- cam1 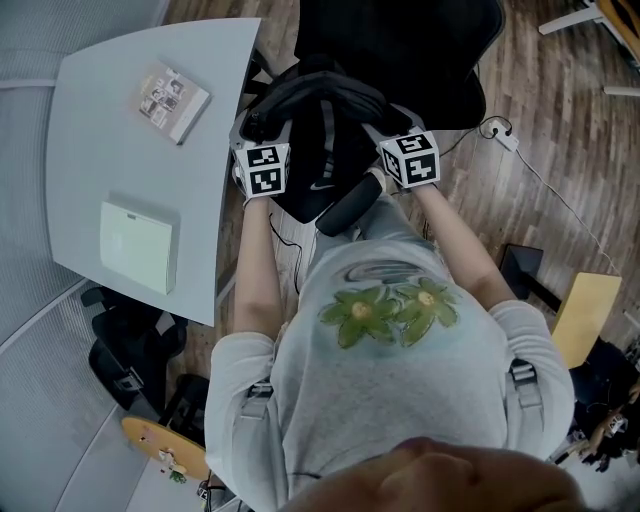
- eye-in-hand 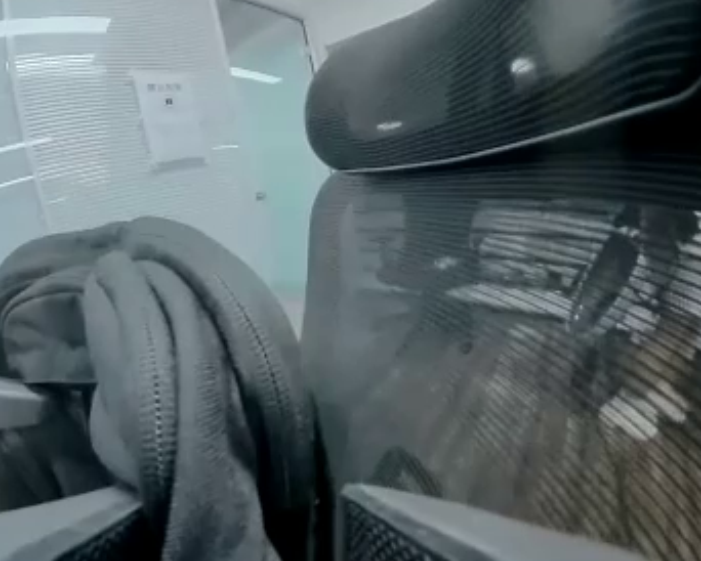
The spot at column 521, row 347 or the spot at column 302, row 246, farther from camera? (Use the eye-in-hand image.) the spot at column 302, row 246
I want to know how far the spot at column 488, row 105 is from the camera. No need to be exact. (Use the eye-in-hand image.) approximately 18 cm
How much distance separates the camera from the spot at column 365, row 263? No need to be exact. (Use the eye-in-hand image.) approximately 33 cm
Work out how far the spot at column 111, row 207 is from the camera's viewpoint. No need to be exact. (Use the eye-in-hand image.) approximately 106 cm
